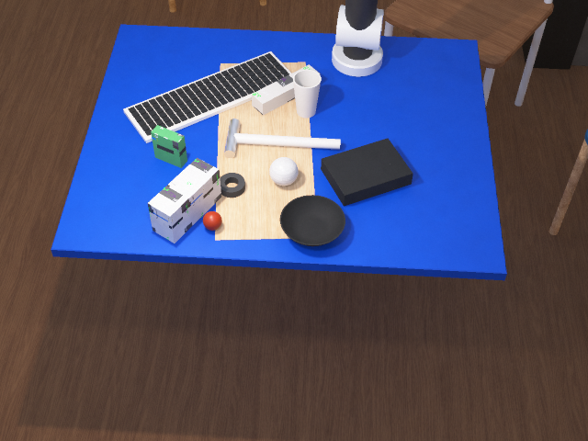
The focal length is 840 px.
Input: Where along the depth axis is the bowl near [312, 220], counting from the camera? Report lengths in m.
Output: 1.88 m
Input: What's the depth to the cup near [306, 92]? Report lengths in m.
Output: 2.03 m
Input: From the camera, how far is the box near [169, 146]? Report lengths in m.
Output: 1.95 m
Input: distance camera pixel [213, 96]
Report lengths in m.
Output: 2.13 m
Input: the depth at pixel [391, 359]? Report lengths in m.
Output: 2.45 m
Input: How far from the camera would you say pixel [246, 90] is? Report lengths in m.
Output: 2.14 m
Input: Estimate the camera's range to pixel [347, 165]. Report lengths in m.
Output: 1.95 m
